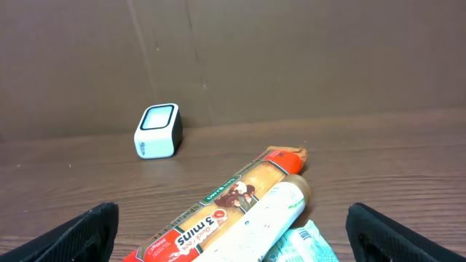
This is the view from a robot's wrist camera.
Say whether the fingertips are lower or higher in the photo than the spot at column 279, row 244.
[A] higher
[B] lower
[A]
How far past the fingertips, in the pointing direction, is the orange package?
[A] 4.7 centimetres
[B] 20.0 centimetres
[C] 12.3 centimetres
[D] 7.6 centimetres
[C]
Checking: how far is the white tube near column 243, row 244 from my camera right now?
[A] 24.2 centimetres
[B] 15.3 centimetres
[A]
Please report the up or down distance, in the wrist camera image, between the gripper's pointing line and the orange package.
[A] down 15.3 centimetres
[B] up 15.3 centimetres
[A]
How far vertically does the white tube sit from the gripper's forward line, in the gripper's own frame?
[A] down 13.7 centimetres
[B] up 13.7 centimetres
[A]
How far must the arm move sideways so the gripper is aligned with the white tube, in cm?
right 1.2 centimetres
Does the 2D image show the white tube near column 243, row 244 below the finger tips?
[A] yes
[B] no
[A]
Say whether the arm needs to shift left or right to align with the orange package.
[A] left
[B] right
[A]
